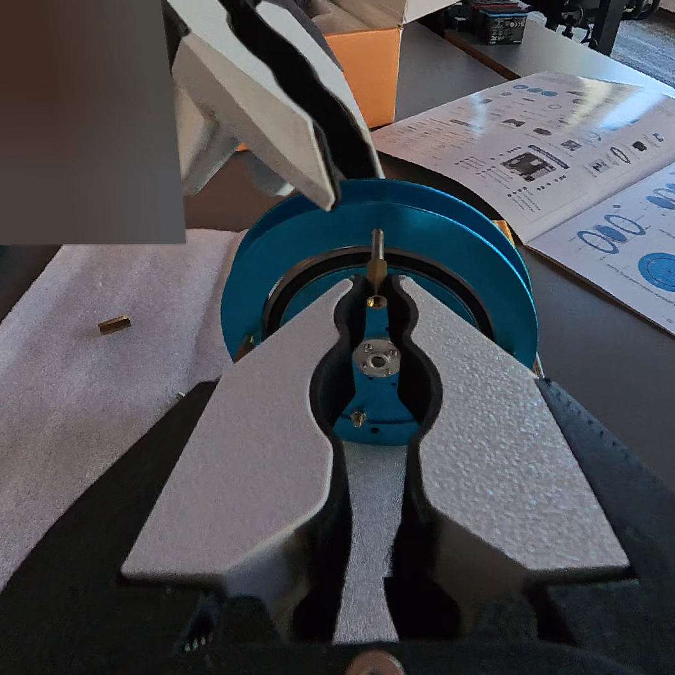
Prompt: I'd like the distance from the camera to the point at (294, 14). Report lengths in inches.
Response: 8.5

Prompt: The blue assembly @ (434, 238) and the loose brass standoff @ (114, 324): which one is nearer to the camera?
Response: blue assembly

Prompt: How far back from the lens is the point at (478, 444)? Report lengths in inches.
Response: 3.2

Prompt: What's the camera's distance to the point at (282, 470)? Report lengths in inches.
Response: 3.1

Prompt: Kindly provide the distance between the point at (294, 14) and the blue assembly @ (434, 238). Report lengths in inches.
Response: 5.0

Prompt: At what distance from the camera does the point at (590, 254) appear? Report lengths in inches.
Response: 13.2

Prompt: Quick check: how far is the loose brass standoff @ (114, 324) from the point at (478, 444)? Report lengths in inches.
Response: 10.1

Prompt: How far does the camera sit from the point at (574, 23)? Report lengths in inches.
Response: 76.0

